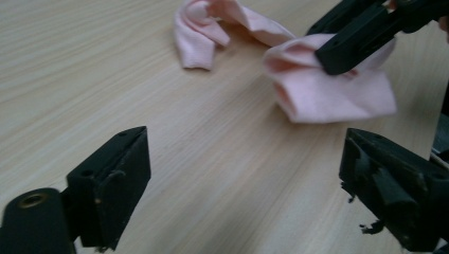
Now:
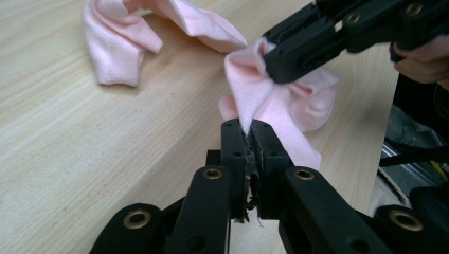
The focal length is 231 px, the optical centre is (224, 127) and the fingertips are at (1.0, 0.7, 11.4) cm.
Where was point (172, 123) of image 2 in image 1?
[238, 97]
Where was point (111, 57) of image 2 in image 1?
[193, 48]
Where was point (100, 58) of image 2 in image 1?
[185, 49]
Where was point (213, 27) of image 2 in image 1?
[270, 24]
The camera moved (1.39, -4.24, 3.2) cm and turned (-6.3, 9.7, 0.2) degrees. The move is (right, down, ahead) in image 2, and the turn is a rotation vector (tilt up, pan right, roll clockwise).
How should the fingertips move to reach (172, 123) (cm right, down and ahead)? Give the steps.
Match in image 1: (238, 97)
Lens distortion: small
With the camera's turn undone = (238, 97) rotated by (6.3, -9.7, -0.2) degrees = (198, 70)
Disparity in y = 70 - 123 = -53 px
Pixels from centre = 70 - 127 = -57 px
Depth = (focal length × move down - pixels from centre × move ahead) / disparity = (231 × (-4.24) - (-57) × 3.2) / (-53) = (-979.44 - (-182.4)) / (-53) = -797.04 / (-53) = 15.0 cm
Right of the camera = (x - centre x) × depth / focal length = (172 - 224) × 15.0 / 231 = -3.4 cm
Down from the camera = (y - centre y) × depth / focal length = (123 - 127) × 15.0 / 231 = -0.3 cm
From the fingertips = (right, down, depth) - fingertips = (-3.4, -0.3, 15.0) - (1.0, 0.7, 11.4) = (-4.4, -1.0, 3.6) cm
Between the fingers? no
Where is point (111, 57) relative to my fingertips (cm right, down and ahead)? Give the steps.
Match in image 1: (193, 48)
Lens distortion: small
With the camera's turn undone = (193, 48) rotated by (6.3, -9.7, -0.2) degrees = (149, 15)
Disparity in y = 15 - 57 = -42 px
Pixels from centre = 15 - 127 = -112 px
Depth = (focal length × move down - pixels from centre × move ahead) / disparity = (231 × (-4.24) - (-112) × 3.2) / (-42) = (-979.44 - (-358.4)) / (-42) = -621.04 / (-42) = 14.8 cm
Right of the camera = (x - centre x) × depth / focal length = (111 - 224) × 14.8 / 231 = -7.2 cm
Down from the camera = (y - centre y) × depth / focal length = (57 - 127) × 14.8 / 231 = -4.5 cm
From the fingertips = (right, down, depth) - fingertips = (-7.2, -4.5, 14.8) - (1.0, 0.7, 11.4) = (-8.2, -5.2, 3.4) cm
Between the fingers? no
